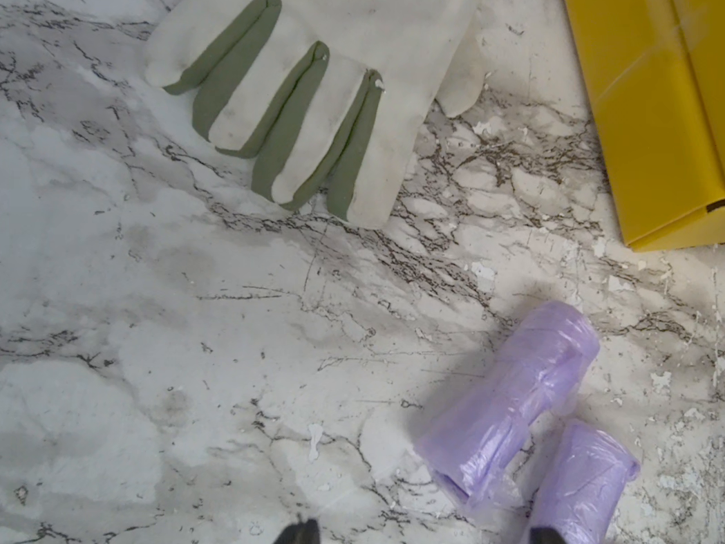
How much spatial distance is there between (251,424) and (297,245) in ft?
0.275

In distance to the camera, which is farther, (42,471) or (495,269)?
(495,269)

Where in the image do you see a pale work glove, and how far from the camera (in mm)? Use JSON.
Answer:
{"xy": [341, 1], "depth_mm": 277}

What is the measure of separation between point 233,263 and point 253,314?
2.6 centimetres

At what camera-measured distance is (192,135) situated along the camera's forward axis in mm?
251

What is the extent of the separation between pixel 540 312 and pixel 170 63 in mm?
222

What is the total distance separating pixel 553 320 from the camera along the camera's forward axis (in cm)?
22.4

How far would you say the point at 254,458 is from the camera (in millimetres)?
217

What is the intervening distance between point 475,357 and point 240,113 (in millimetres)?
170

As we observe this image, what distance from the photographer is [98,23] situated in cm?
25.9

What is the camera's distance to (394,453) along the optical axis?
0.740 feet

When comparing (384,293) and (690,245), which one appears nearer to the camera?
(384,293)

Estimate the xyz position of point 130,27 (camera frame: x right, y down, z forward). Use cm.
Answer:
(-11.9, -11.9, 26.1)

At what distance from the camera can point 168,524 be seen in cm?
20.7

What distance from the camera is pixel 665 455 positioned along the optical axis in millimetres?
244

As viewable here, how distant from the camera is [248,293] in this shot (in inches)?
9.26

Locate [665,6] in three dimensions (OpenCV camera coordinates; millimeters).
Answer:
(159, -130, 228)
